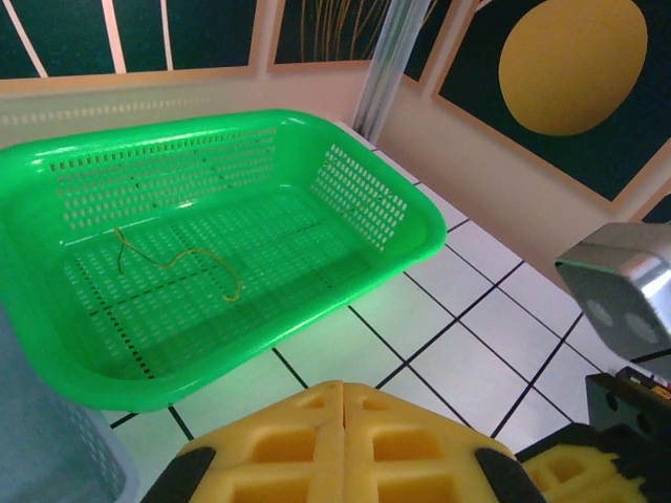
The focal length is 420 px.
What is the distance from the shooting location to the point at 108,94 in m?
0.44

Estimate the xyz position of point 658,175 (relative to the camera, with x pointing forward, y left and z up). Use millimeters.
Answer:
(514, -407, 98)

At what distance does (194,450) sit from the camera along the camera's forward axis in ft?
0.21

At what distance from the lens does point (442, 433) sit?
0.07 m

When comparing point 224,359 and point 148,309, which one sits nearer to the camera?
point 224,359

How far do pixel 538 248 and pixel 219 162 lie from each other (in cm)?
49.1

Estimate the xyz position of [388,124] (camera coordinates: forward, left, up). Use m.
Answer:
(0.767, -0.102, 0.240)

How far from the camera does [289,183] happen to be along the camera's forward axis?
0.55 meters

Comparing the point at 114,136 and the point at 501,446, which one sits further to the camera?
the point at 114,136

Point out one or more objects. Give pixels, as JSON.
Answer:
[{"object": "green basket", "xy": [327, 283]}, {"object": "yellow wire", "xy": [191, 250]}]

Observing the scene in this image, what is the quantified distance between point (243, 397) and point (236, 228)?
199mm

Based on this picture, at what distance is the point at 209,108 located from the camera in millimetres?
541

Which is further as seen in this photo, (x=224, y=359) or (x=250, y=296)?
(x=250, y=296)

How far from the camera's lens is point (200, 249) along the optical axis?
426mm

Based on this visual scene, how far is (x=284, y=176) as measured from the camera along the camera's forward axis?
21.39 inches

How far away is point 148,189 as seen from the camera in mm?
425

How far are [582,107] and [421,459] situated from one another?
2.041 feet

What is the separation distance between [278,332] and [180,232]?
0.725ft
